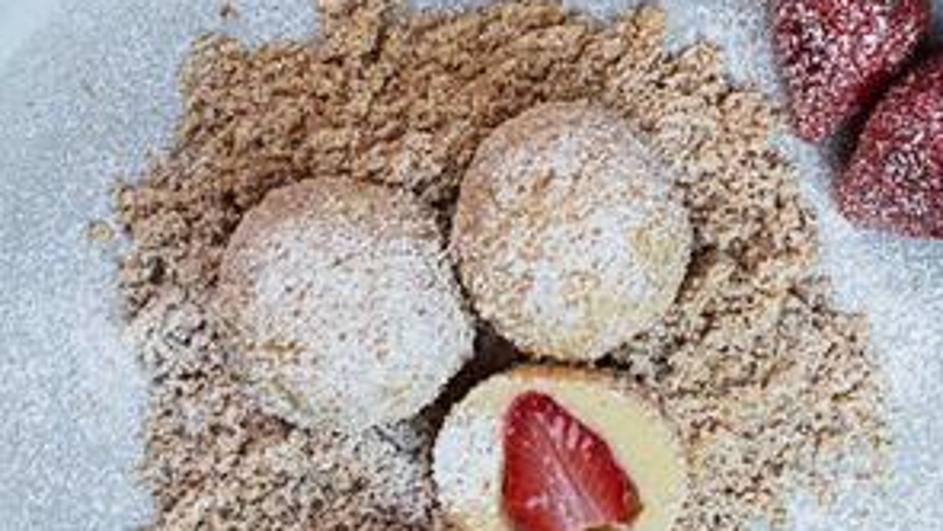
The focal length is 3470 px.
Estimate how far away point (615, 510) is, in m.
0.722
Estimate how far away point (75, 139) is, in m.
0.742
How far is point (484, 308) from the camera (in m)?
0.726
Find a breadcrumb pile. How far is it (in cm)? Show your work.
Pixel: (420, 135)
Endpoints: (126, 231), (867, 347)
Apparent size = sqrt((867 - 126)^2 + (347 - 231)^2) = 750 px
Physical size: about 16.0 cm
Distance from the camera = focal length * physical size / apparent size = 3470 * 16.0 / 750 = 74.0 cm
